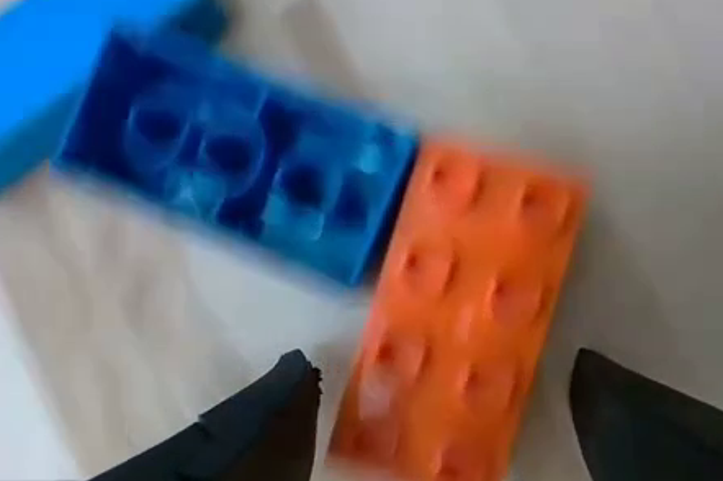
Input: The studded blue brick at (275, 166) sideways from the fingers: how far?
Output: 3 cm to the left
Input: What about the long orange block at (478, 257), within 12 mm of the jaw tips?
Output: no
